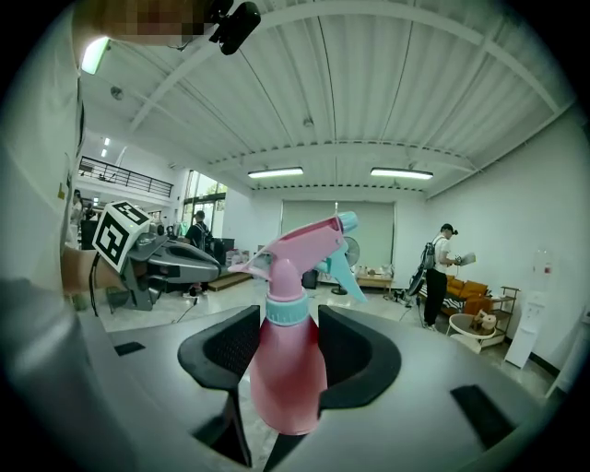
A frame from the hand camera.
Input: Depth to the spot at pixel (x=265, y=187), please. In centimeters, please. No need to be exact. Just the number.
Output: 435
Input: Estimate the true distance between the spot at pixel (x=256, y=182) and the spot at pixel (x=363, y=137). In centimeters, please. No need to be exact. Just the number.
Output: 309
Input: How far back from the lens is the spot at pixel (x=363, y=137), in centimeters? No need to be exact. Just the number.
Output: 173
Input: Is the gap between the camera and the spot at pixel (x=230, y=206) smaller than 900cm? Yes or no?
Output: Yes
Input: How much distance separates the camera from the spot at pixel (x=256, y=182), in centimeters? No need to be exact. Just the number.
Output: 393
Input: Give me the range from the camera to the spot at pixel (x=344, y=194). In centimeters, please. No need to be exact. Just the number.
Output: 378
